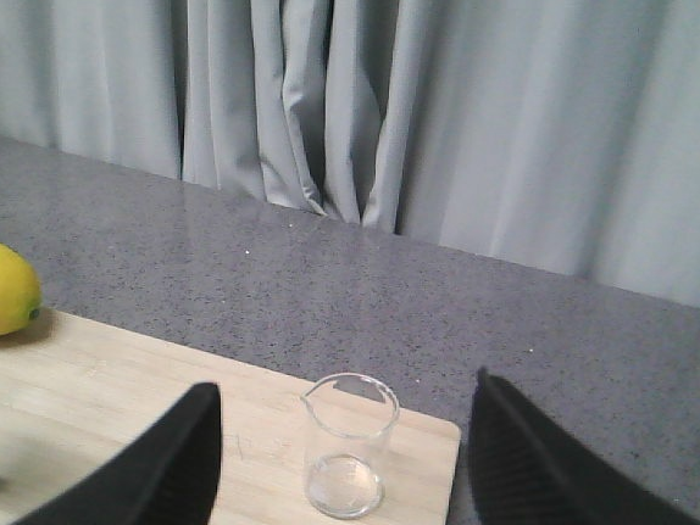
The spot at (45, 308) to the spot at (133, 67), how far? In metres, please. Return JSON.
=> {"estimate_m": 0.383}
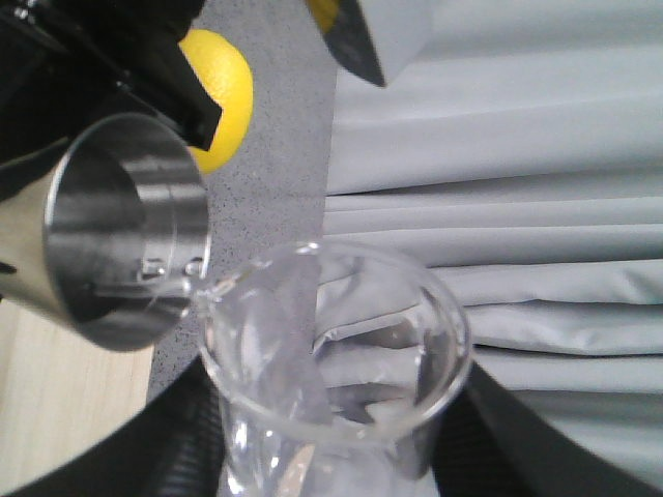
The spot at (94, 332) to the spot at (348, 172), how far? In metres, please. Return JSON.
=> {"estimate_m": 0.585}
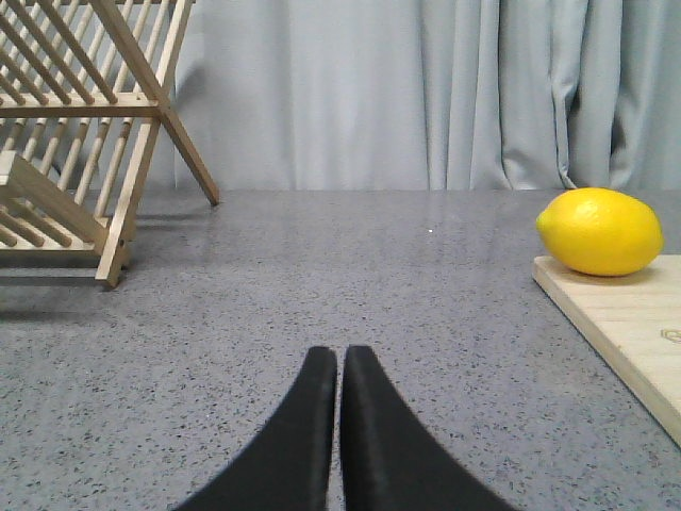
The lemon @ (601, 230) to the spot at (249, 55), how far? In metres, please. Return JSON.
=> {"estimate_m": 0.523}
